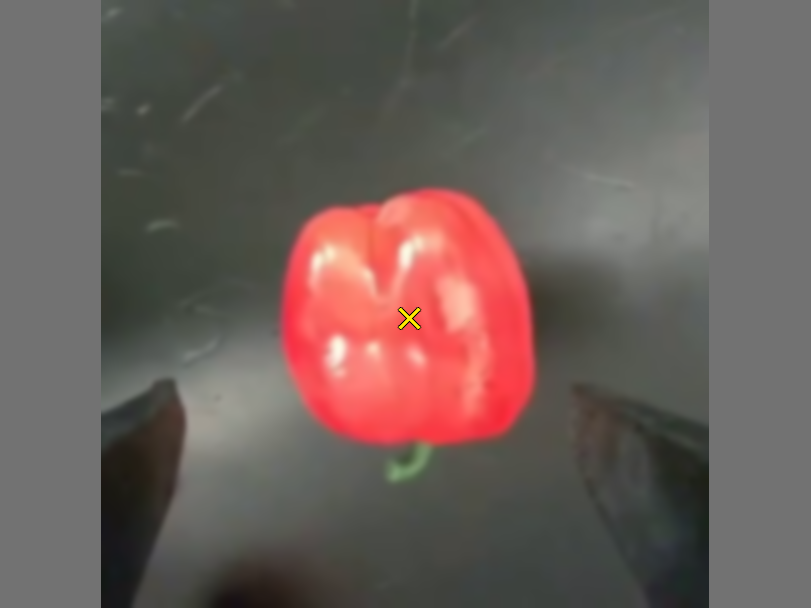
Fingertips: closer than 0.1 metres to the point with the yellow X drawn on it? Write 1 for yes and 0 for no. 1
